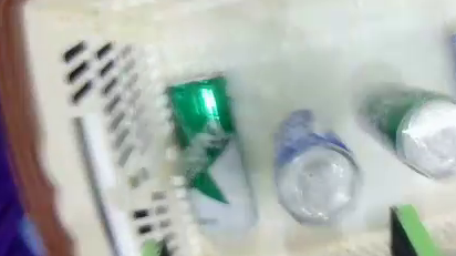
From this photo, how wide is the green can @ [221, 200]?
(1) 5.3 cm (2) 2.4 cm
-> 1
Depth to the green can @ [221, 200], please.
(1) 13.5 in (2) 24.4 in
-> 1
